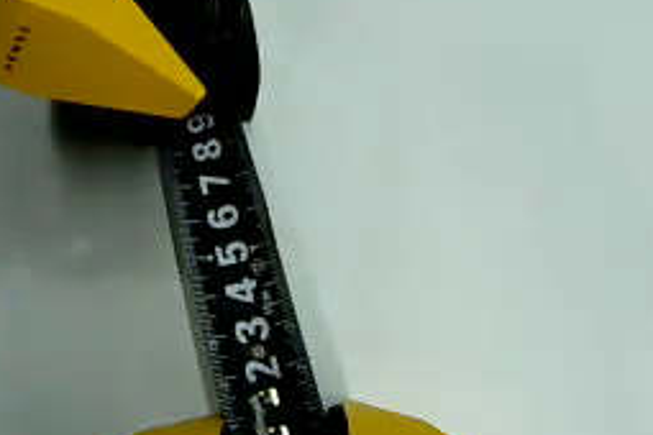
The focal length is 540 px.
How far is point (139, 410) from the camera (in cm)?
12.9
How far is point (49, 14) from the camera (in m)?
0.097
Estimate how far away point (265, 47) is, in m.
0.175
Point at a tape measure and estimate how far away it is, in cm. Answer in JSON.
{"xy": [252, 346], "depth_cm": 11.3}
